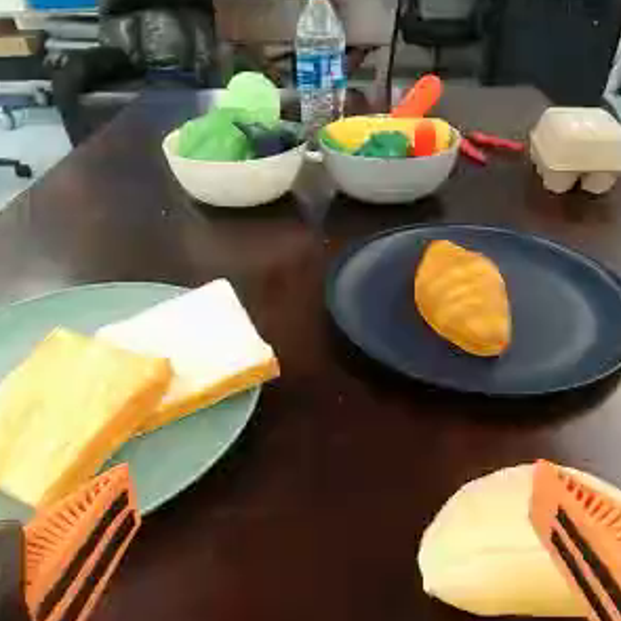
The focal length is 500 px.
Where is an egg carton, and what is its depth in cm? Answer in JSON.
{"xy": [579, 148], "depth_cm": 57.9}
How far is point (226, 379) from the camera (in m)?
0.323
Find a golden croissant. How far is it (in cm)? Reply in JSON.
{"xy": [459, 299], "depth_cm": 38.0}
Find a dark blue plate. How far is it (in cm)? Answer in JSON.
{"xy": [607, 339], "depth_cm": 38.6}
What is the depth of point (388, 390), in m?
0.358
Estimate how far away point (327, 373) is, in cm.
37.2
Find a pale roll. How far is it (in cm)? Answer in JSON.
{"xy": [483, 554], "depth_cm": 21.2}
